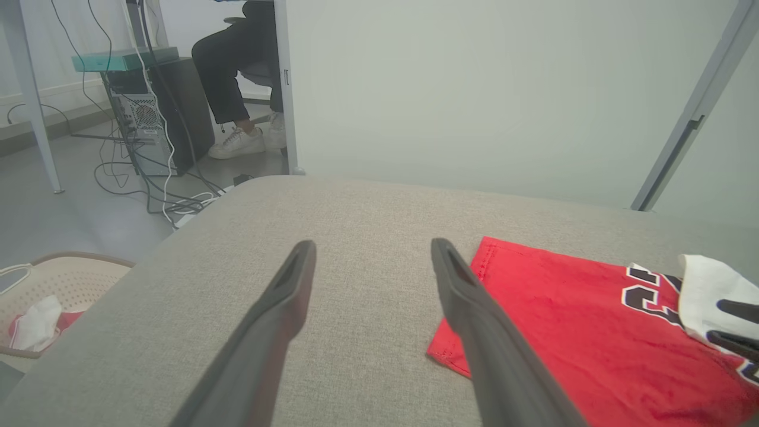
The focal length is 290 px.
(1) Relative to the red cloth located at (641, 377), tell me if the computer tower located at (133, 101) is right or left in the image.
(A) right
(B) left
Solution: (B) left
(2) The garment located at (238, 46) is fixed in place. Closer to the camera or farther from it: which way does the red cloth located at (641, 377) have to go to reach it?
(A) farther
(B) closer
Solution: (A) farther
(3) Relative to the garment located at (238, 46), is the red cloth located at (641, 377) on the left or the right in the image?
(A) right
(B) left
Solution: (A) right
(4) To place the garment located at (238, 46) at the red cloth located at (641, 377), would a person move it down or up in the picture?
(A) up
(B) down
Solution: (B) down
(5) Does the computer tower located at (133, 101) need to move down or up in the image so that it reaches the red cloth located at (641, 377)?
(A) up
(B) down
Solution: (B) down
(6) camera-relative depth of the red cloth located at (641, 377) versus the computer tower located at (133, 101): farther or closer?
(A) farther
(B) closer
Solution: (B) closer
